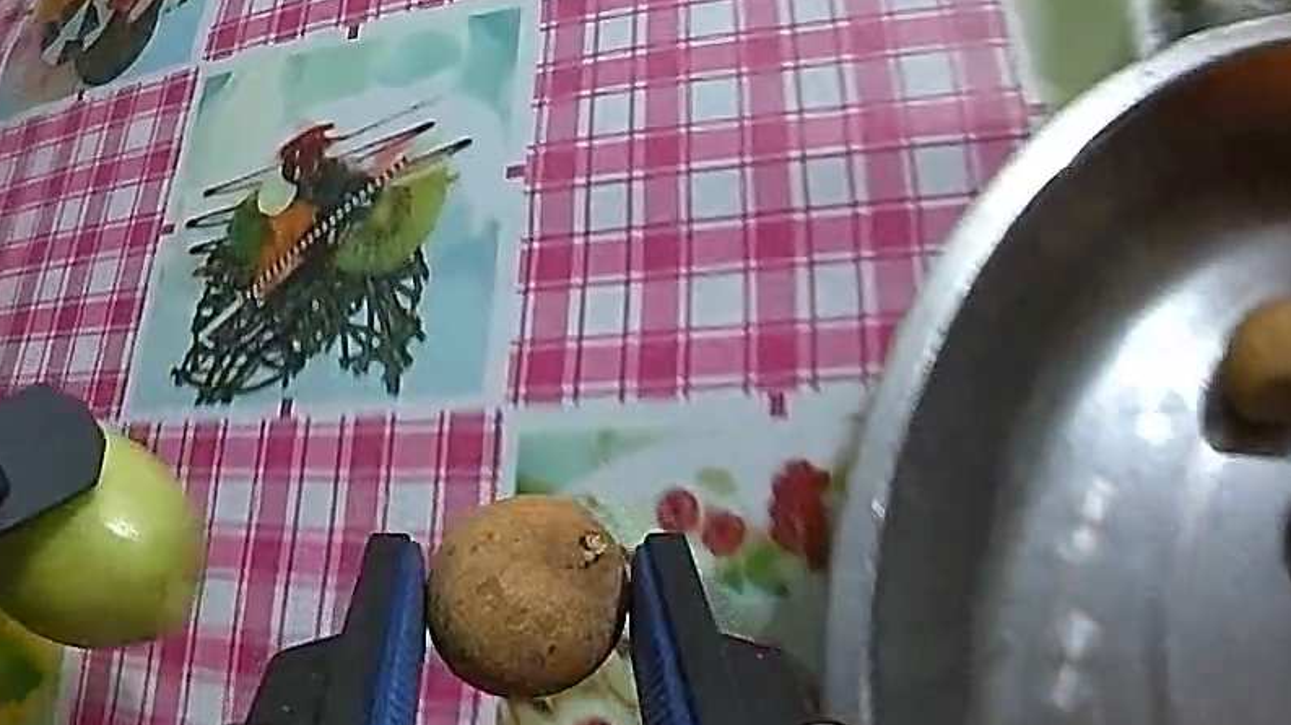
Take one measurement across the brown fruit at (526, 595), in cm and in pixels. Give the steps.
Actual size ≈ 2.7 cm
Edge pixels: (520, 698), (532, 497)
Apparent size = √((532 - 520)² + (698 - 497)²) = 201 px
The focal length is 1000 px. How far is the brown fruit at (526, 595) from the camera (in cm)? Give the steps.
Depth = focal length × actual size / apparent size = 1000 × 2.7 / 201 = 13.4 cm
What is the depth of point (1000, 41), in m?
0.212
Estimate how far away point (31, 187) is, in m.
0.339
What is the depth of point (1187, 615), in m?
0.151
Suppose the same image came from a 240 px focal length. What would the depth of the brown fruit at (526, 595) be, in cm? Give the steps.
Depth = focal length × actual size / apparent size = 240 × 2.7 / 201 = 3.2 cm
